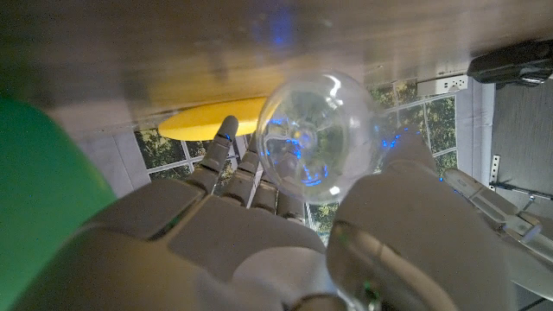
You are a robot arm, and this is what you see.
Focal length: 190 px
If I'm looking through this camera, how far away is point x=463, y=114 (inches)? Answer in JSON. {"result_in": 30.0}
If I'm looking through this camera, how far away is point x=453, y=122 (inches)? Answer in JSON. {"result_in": 30.3}
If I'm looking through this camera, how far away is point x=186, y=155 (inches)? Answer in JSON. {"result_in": 21.8}
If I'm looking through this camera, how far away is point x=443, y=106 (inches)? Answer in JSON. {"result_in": 29.4}
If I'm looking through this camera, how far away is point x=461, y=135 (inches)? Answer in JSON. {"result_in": 31.0}
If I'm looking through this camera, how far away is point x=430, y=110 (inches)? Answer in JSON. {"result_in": 29.3}
